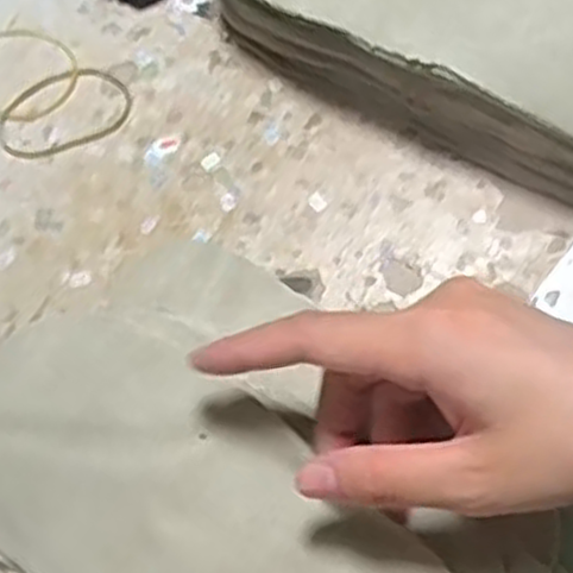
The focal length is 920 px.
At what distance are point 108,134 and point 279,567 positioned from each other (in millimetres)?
194

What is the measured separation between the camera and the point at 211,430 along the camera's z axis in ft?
1.07

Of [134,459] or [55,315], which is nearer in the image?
[134,459]

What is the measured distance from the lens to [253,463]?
0.32 meters

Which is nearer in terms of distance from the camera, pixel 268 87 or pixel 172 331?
pixel 172 331

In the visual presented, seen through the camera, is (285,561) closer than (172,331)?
Yes

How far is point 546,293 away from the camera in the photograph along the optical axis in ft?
1.13

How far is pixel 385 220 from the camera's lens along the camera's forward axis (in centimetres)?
36.5

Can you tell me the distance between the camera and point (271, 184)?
38.0 cm

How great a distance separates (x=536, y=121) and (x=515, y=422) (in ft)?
0.40

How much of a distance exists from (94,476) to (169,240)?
9.9cm

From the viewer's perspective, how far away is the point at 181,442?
0.33 metres

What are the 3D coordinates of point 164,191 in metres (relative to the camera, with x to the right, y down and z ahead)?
(-0.048, -0.038, 0.387)

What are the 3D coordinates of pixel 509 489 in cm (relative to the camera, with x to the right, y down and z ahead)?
(6.3, 5.8, 25.2)

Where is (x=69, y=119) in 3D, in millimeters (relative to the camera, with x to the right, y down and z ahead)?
(-88, -69, 404)

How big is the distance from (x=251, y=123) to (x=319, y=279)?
0.250ft

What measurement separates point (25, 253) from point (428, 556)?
0.663ft

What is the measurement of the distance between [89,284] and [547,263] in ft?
0.59

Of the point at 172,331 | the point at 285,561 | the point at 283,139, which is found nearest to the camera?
the point at 285,561

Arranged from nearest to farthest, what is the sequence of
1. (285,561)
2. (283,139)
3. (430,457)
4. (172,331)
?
(430,457), (285,561), (172,331), (283,139)

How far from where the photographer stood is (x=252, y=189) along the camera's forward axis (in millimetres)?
381

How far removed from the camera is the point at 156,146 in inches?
15.49

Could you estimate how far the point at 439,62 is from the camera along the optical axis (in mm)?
325
